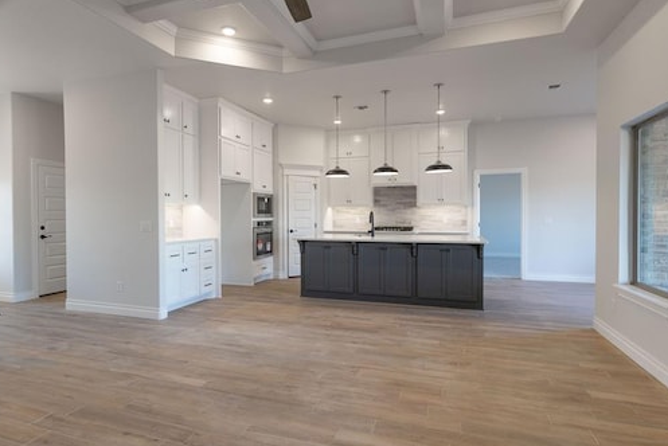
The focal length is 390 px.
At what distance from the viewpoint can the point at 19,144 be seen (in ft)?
17.9

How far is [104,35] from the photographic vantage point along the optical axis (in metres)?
3.70

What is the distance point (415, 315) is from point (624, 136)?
9.12ft

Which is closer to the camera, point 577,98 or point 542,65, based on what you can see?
point 542,65

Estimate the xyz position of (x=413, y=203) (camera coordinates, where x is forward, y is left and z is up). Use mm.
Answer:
(8191, -1611, 410)

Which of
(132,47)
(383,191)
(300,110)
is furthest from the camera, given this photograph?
(383,191)

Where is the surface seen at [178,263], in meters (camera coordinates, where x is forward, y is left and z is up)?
(5.01, 2.06, -0.53)

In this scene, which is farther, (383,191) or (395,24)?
(383,191)

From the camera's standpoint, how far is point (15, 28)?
11.6 ft

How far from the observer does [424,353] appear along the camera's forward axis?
11.6 ft

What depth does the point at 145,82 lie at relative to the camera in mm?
4617

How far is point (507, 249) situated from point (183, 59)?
10.9 metres

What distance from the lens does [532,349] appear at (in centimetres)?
367

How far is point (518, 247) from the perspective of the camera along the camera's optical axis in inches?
480

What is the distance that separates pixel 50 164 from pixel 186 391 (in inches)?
203

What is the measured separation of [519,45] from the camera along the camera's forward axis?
422 centimetres

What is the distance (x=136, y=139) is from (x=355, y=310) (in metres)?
3.50

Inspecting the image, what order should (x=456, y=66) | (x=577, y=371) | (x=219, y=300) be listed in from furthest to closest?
(x=219, y=300) → (x=456, y=66) → (x=577, y=371)

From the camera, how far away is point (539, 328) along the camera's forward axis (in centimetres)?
436

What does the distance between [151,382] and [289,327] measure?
1.70 metres

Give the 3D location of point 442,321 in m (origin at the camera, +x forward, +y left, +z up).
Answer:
(4.58, -1.23, -1.13)

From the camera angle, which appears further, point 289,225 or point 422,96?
point 289,225

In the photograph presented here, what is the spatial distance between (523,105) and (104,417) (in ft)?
22.8
